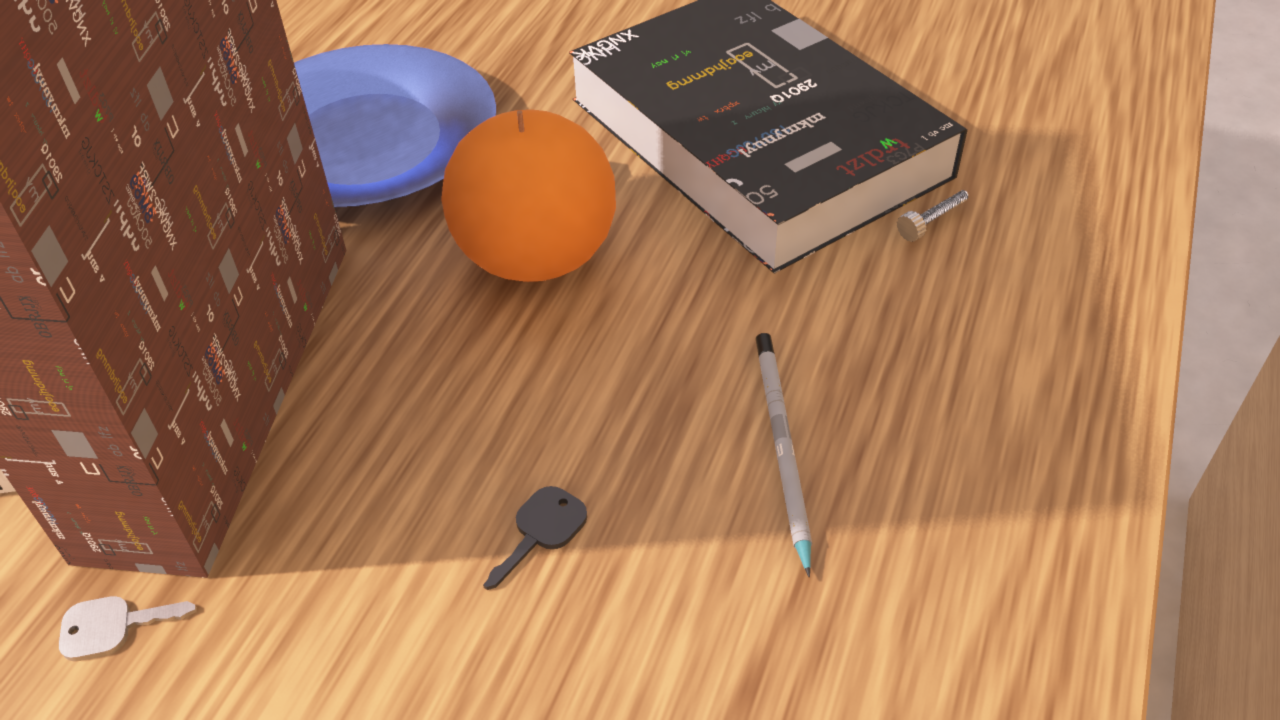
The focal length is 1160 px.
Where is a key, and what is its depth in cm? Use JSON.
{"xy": [542, 527], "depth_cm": 46.8}
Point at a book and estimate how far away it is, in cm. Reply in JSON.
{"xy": [766, 124], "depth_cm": 60.0}
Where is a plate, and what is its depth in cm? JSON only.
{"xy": [389, 117], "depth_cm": 65.9}
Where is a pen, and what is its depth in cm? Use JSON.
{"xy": [784, 450], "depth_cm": 48.7}
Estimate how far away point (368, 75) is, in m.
0.678
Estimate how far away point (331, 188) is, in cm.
60.8
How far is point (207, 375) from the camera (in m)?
0.447
